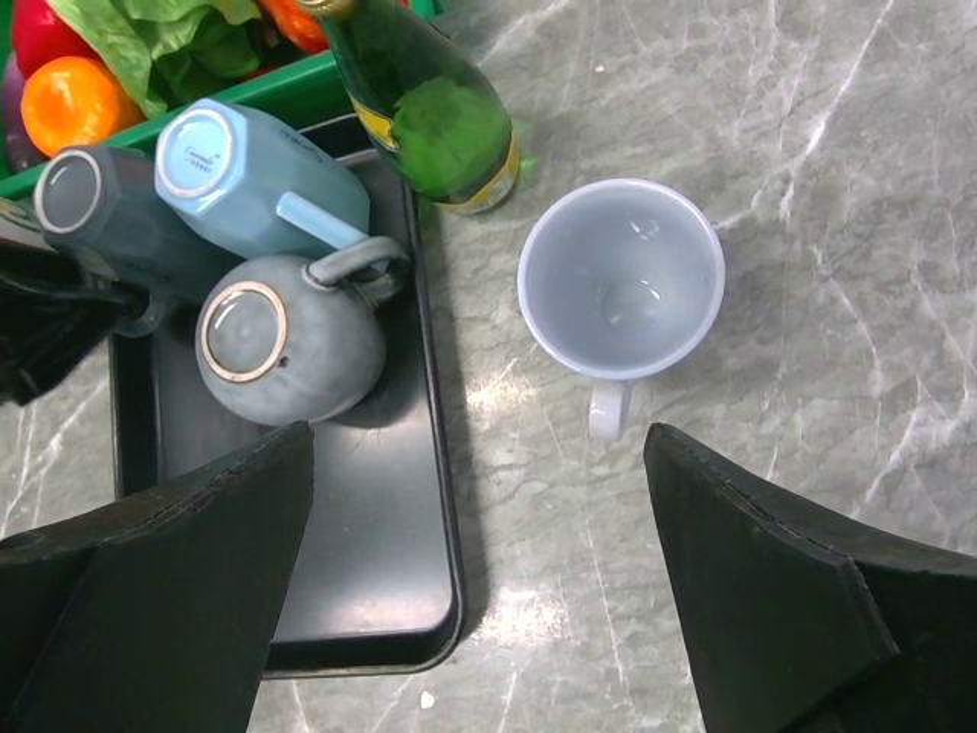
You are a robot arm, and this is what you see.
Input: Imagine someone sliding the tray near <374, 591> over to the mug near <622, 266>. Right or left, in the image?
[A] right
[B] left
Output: A
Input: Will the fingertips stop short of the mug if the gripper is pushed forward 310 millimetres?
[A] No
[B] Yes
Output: A
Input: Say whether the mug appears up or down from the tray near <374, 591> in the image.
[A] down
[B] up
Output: B
